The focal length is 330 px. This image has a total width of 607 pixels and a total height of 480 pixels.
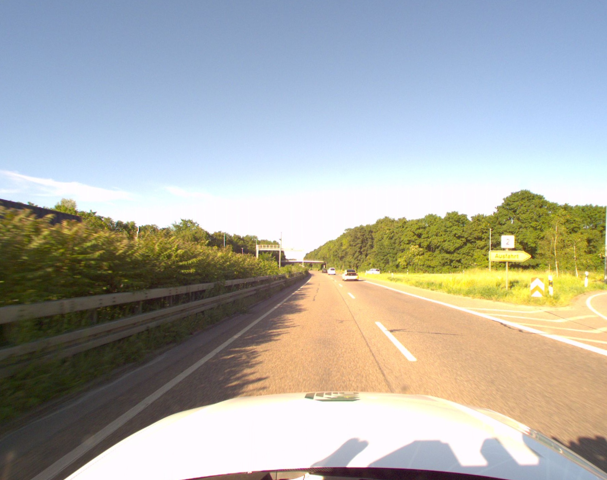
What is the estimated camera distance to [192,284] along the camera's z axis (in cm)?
874

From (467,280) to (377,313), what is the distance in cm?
1544

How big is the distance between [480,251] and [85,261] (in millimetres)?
76206

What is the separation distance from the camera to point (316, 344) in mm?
6643

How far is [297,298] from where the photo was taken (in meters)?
17.2

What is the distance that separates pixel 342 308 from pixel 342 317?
243cm

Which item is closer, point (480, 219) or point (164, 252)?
point (164, 252)

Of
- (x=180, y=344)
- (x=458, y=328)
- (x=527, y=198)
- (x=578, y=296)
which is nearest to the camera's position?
(x=180, y=344)

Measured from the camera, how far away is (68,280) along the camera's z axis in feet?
15.9

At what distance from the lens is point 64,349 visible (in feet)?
14.7

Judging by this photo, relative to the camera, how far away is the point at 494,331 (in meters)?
7.43

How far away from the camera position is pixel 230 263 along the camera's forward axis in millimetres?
13360

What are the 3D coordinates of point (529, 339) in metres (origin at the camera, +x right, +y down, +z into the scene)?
(4.86, 2.10, 6.58)

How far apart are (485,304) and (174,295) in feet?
37.9

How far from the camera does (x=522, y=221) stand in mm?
62391

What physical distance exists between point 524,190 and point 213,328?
2872 inches

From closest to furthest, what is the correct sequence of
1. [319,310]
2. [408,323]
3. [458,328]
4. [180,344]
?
[180,344], [458,328], [408,323], [319,310]

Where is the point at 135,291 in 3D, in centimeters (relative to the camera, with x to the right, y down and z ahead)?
(-321, 99, 657)

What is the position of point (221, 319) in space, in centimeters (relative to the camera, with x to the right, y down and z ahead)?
(-241, 236, 993)

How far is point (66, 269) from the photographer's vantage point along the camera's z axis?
5.60 m

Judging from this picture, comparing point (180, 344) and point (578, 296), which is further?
point (578, 296)

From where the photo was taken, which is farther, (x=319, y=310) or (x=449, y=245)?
(x=449, y=245)

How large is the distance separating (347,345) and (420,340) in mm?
1634
